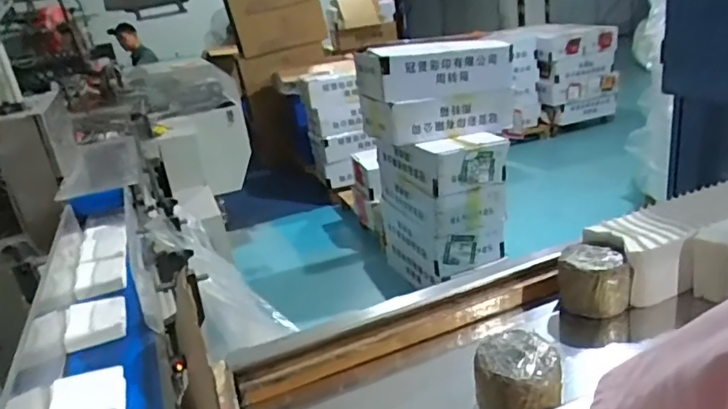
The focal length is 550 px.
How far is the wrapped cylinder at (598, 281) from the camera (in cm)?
77.9
